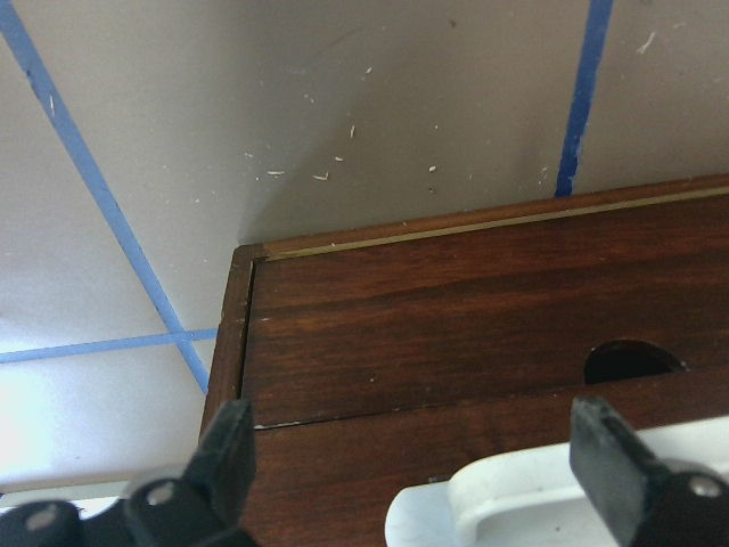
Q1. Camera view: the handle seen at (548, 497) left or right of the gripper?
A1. Right

